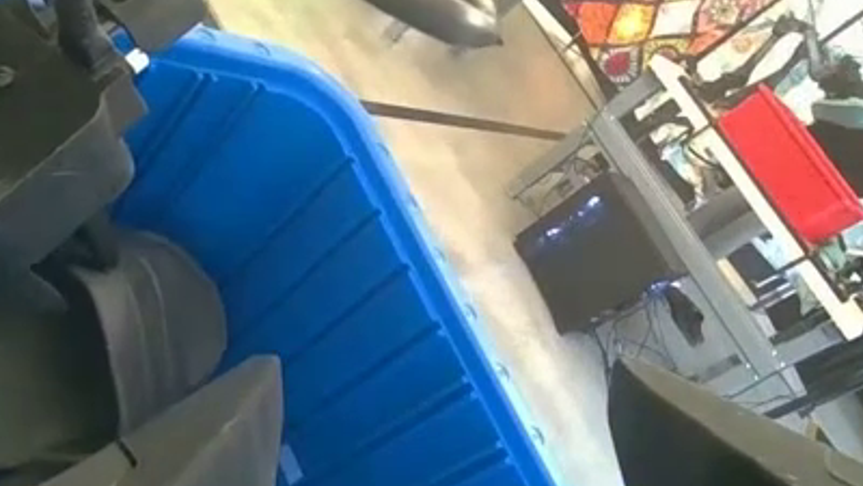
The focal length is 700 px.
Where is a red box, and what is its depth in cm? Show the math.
Pixel: (790, 156)
Edges: (741, 103), (839, 235)
Size in pixels = sqrt((839 - 741)^2 + (235 - 103)^2) = 164 px
Real size ≈ 58.4 cm
Depth = focal length * real size / size in pixels = 700 * 58.4 / 164 = 249.3 cm
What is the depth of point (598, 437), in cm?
255.1
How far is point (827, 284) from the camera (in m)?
2.430
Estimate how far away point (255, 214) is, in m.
0.377
